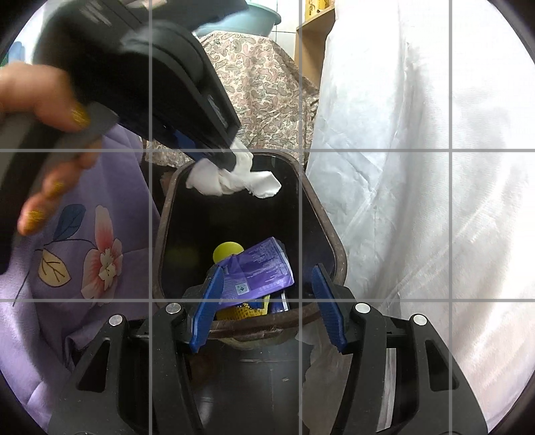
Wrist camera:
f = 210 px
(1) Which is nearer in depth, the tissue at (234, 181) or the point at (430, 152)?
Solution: The point at (430, 152).
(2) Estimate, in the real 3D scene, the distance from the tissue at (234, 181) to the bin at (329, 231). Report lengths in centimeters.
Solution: Approx. 12.3cm.
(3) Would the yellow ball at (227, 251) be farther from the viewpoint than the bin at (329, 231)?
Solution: Yes.
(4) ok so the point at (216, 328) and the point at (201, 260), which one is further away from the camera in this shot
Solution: The point at (201, 260).
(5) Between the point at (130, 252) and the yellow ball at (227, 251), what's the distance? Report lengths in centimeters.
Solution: Approx. 20.8cm.
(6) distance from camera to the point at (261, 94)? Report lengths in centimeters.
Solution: Approx. 57.0cm.
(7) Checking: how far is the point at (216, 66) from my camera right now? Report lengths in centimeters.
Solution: Approx. 49.1cm.
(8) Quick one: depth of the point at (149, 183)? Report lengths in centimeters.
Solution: Approx. 76.1cm.
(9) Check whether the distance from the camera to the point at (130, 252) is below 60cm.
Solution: Yes.
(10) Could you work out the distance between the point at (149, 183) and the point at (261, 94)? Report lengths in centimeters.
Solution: Approx. 57.2cm.
